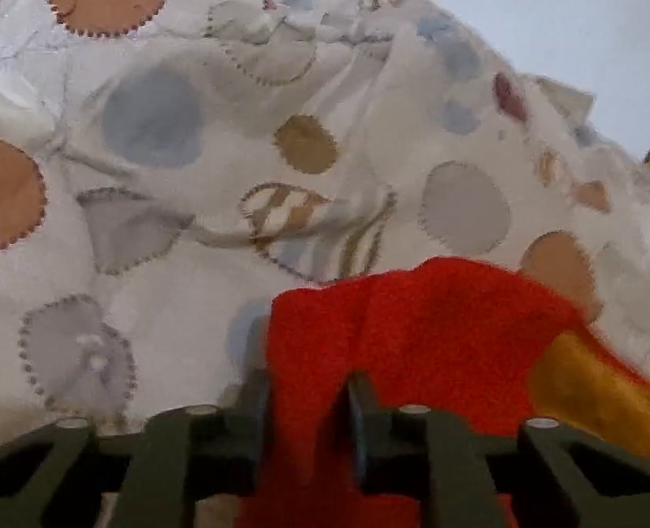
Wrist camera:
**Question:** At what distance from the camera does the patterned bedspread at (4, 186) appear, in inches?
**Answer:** 7.6

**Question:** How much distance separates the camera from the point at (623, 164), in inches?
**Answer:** 21.5

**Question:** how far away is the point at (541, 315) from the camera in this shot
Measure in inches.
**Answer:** 9.4

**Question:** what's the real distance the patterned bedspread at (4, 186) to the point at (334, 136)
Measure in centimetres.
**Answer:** 17.5

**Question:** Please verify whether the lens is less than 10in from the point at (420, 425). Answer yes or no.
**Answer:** Yes

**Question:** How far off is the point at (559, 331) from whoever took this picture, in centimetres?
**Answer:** 24.5

